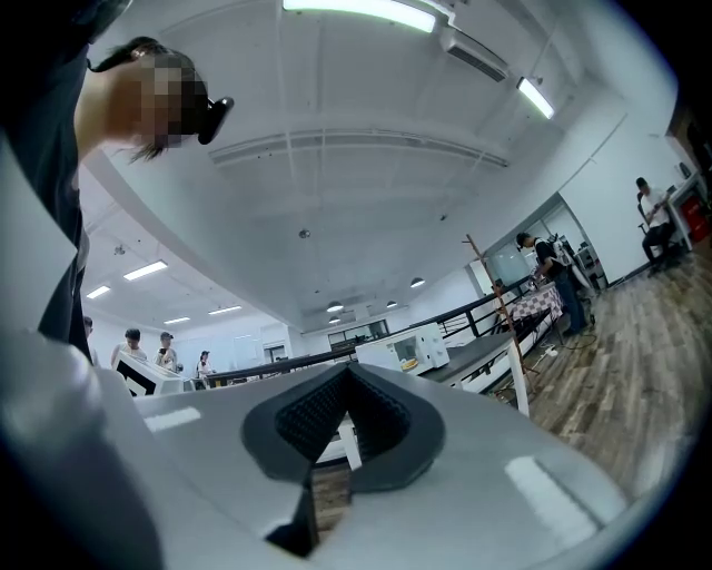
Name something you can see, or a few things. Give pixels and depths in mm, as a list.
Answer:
- grey table (490, 352): 755 mm
- white microwave (414, 347): 930 mm

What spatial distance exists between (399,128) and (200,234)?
2805 mm

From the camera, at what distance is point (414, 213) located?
3.946 m

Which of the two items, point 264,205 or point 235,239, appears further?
point 264,205

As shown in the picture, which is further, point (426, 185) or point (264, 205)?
point (426, 185)

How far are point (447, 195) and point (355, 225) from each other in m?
2.463

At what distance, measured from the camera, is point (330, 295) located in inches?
246.79

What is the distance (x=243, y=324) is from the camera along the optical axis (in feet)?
16.103

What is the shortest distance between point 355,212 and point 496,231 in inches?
142.04

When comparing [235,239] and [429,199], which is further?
[429,199]

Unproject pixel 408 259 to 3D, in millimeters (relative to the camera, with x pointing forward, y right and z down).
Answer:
(6035, 2121, -855)

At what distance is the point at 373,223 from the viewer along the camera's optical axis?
391.0cm

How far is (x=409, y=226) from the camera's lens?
4399mm

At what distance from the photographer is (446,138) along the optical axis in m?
2.002

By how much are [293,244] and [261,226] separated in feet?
2.797

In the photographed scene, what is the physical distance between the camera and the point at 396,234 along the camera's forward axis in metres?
4.567

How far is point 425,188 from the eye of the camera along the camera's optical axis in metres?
3.279

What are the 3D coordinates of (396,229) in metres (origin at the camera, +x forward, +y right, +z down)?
(4.382, 1.221, -1.443)
